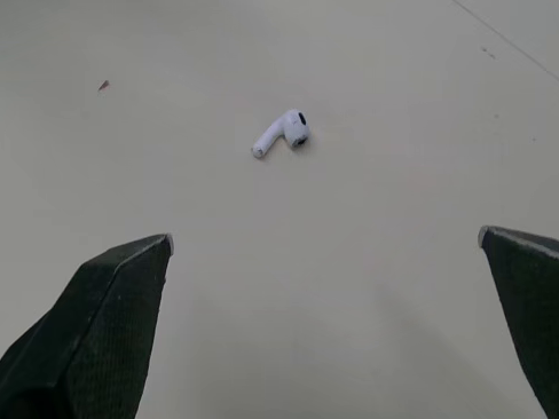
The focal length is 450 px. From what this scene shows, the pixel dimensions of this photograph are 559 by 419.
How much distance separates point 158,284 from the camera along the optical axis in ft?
0.317

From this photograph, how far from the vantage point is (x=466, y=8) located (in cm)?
29.2

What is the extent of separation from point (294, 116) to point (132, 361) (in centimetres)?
16.1

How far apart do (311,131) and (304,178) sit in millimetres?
28

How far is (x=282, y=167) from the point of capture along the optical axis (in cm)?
21.0

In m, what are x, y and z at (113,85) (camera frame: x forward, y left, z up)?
(0.219, 0.081, 0.061)

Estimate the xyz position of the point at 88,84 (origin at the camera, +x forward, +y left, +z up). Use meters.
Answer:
(0.217, 0.092, 0.061)

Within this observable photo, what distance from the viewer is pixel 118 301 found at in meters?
0.073

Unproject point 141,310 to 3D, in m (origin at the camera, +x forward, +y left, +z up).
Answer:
(0.083, 0.025, -0.019)

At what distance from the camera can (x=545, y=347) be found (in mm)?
75

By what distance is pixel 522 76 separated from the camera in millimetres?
268

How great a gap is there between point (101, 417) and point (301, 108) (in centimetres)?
18.5

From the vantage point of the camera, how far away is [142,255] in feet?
0.281

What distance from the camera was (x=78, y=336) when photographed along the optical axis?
6.3cm

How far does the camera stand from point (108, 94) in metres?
0.216

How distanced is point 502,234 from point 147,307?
74 millimetres
